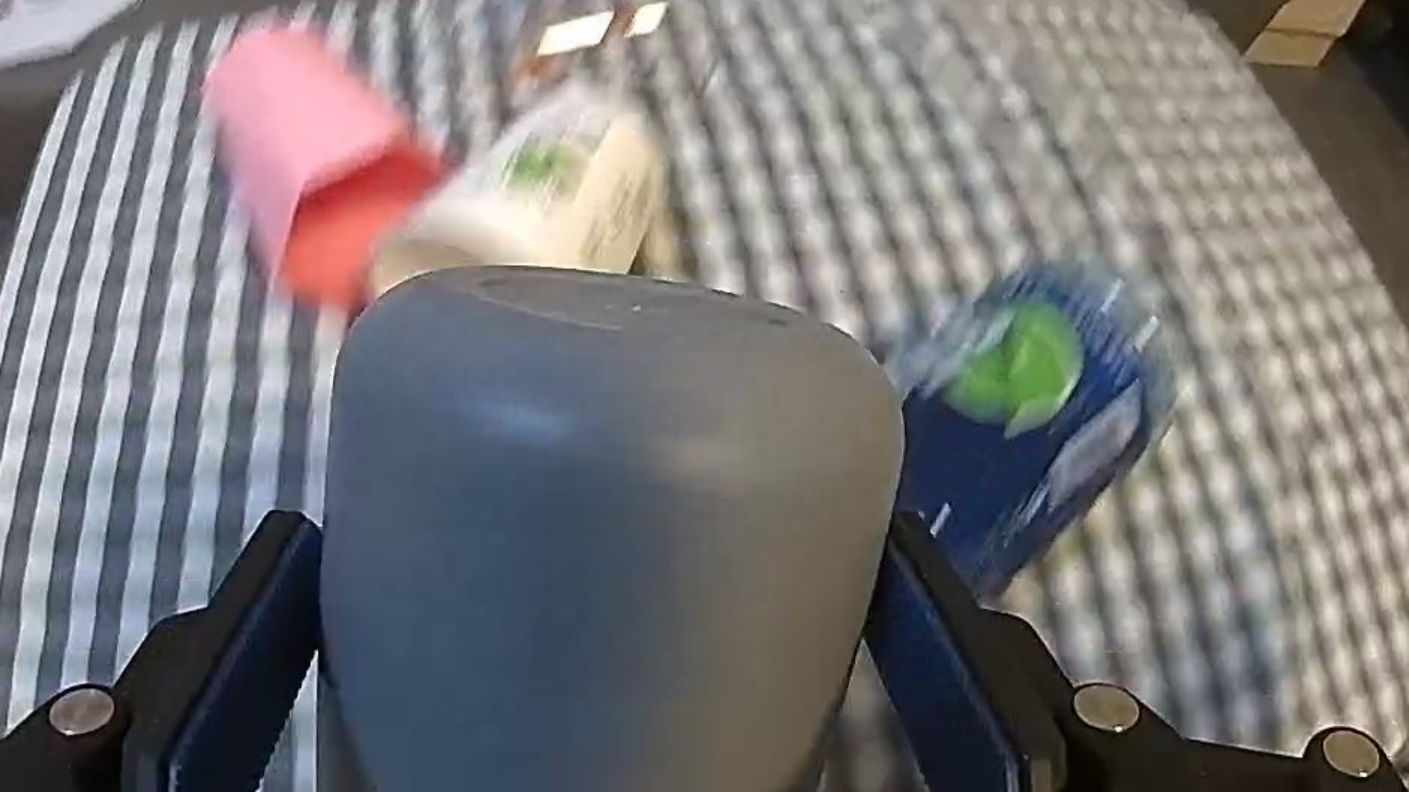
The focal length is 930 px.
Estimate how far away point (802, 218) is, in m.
0.328
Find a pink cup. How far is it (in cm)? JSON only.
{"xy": [318, 159], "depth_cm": 26.1}
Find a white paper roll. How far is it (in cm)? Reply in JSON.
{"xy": [551, 182], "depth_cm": 25.6}
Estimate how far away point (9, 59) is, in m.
0.693
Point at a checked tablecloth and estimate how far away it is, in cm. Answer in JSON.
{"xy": [1151, 159], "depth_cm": 35.0}
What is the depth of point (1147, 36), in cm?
40.0
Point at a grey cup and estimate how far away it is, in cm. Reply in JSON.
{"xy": [596, 672], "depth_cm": 8.5}
